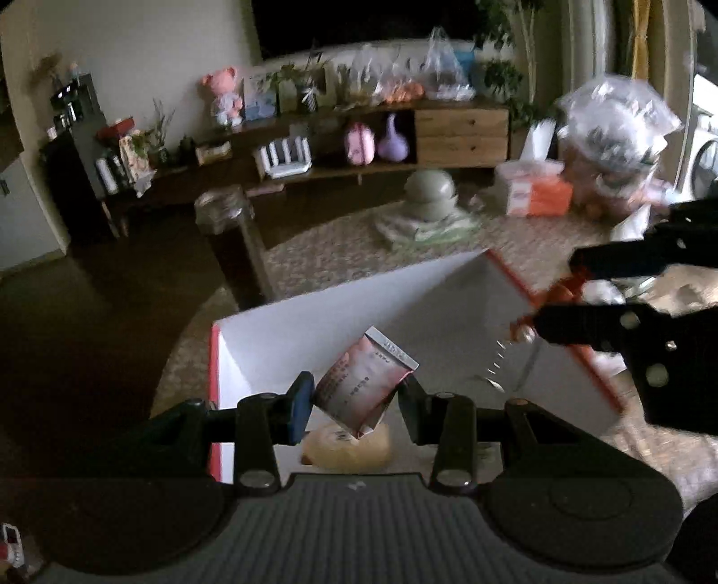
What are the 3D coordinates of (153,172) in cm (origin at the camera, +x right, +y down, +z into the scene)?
(-126.6, -78.8, 171.3)

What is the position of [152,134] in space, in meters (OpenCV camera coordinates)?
(-1.349, -1.092, 1.728)

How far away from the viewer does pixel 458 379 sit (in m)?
0.330

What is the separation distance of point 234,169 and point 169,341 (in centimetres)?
101.5

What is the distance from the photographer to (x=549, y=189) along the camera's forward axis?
51.0cm

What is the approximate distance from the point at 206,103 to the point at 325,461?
2130mm

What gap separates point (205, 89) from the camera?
1600 mm

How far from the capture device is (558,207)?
0.530 meters

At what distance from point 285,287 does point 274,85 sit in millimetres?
1669

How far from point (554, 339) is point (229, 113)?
2.020m

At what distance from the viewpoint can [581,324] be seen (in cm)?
10.7

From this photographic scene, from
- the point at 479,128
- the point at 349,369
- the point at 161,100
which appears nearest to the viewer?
the point at 349,369

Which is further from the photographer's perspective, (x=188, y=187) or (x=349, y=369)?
(x=188, y=187)

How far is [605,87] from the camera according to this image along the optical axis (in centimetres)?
38.8

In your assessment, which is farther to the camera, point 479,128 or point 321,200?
point 321,200

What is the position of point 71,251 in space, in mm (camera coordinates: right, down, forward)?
(-2342, -395, 2005)

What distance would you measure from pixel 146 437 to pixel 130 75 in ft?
8.162

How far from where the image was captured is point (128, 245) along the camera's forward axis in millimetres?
1838

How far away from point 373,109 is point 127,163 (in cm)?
151.9

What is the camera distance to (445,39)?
132.7 cm

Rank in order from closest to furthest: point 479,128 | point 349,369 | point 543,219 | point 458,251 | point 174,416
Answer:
point 174,416 < point 349,369 < point 458,251 < point 543,219 < point 479,128

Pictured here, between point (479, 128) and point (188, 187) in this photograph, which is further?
point (188, 187)

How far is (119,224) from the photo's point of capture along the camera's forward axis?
1.842 metres
